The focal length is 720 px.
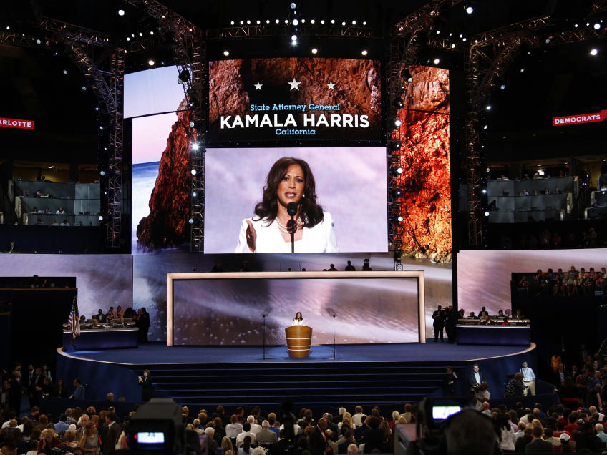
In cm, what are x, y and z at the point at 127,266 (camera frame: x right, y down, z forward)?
(-700, 155, 2853)

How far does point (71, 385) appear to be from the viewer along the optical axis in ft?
64.0

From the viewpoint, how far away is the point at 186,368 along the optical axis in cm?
1845

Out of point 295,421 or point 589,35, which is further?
point 589,35

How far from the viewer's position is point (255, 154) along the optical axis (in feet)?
89.7

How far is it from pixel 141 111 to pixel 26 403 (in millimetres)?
12344

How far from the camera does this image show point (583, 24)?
85.5 feet

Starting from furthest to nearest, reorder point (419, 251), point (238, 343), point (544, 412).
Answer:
point (419, 251) → point (238, 343) → point (544, 412)

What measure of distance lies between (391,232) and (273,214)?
4487 mm

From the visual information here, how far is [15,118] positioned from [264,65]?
1204 centimetres

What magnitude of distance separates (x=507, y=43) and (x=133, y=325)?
17813 mm

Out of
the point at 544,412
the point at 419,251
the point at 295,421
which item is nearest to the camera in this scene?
the point at 295,421

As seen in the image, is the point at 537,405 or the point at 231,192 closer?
the point at 537,405

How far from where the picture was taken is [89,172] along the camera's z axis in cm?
3761

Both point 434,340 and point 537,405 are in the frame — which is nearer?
point 537,405

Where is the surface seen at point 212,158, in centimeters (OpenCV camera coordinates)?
(-347, -262, 2725)

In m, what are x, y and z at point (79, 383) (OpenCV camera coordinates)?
(-5.67, 3.94, 18.13)

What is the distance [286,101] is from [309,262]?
6.19 m

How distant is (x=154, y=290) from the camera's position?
2807 cm

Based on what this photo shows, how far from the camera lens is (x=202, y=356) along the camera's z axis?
20.5 meters

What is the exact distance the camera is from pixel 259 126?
2737 centimetres

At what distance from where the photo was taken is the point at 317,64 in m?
27.7

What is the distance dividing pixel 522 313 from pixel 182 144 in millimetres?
14377
